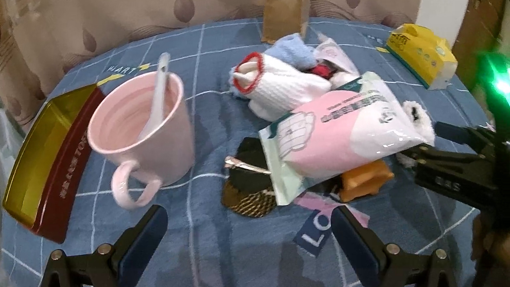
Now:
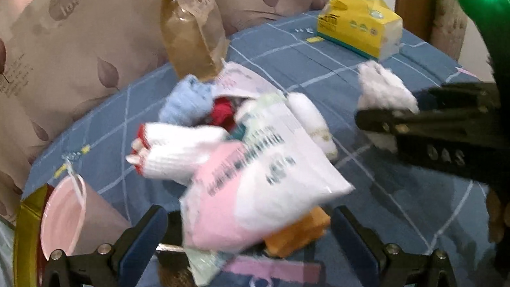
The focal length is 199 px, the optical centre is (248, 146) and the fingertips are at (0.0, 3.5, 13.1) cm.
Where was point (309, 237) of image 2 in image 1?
[377, 185]
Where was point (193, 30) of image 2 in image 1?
[296, 0]
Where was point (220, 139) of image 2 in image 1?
[327, 88]
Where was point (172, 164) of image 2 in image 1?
[282, 92]
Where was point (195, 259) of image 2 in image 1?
[281, 180]
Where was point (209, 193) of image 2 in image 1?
[324, 122]
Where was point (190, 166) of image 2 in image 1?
[291, 101]
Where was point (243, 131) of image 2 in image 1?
[358, 87]
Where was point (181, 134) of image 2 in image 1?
[296, 73]
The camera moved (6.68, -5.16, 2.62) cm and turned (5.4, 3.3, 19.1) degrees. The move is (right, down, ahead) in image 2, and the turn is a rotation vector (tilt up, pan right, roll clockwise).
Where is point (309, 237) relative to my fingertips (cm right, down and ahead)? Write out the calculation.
Match in image 1: (377, 185)
Lens distortion: too large to triangulate
Depth ~ 13.0 cm
Right of the camera ~ 4.4 cm
Down from the camera ~ 6.6 cm
From the fingertips = (right, down, depth) - fingertips = (4.4, 6.6, 13.0) - (0.0, 3.5, 13.1) = (4.4, 3.1, -0.1) cm
Between the fingers? no
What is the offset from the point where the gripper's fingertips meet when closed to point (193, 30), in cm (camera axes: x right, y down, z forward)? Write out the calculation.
Match in image 1: (296, 0)
Lens distortion: too large to triangulate
Depth ~ 25.2 cm
Right of the camera ~ -8.2 cm
Down from the camera ~ -17.1 cm
From the fingertips = (right, down, depth) - fingertips = (-8.2, -17.1, 25.2) - (0.0, 3.5, 13.1) = (-8.2, -20.6, 12.1) cm
Between the fingers? no
